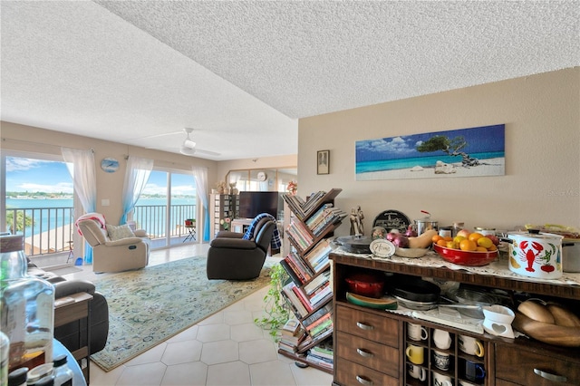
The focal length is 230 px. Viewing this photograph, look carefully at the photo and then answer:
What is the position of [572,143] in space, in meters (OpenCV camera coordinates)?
(1.54, -0.27, 1.27)

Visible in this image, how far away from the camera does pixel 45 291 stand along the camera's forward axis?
1.50ft

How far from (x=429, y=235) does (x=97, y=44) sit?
2.36m

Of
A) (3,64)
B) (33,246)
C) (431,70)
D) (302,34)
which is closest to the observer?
(302,34)

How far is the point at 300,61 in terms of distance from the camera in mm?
1268

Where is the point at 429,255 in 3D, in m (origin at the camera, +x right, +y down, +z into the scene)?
(0.78, 0.35, 1.30)

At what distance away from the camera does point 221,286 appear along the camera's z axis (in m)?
3.06

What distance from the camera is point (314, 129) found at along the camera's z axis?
2053mm

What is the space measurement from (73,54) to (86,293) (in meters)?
1.61

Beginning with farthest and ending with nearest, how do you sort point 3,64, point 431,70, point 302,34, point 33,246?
point 33,246 → point 3,64 → point 431,70 → point 302,34

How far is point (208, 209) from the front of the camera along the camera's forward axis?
242 inches

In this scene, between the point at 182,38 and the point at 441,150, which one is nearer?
the point at 182,38

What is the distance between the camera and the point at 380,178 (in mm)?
1763

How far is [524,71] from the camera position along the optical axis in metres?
1.32

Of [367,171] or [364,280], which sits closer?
[364,280]

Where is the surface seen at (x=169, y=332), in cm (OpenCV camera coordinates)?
(-105, 121, 201)

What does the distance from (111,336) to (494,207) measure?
3014 millimetres

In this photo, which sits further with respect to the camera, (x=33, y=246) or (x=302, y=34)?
(x=33, y=246)

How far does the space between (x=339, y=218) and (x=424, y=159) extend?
722 millimetres

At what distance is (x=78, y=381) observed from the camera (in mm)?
506

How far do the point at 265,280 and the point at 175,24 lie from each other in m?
3.08

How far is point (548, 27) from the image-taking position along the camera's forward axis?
1.00 meters

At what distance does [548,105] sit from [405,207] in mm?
947
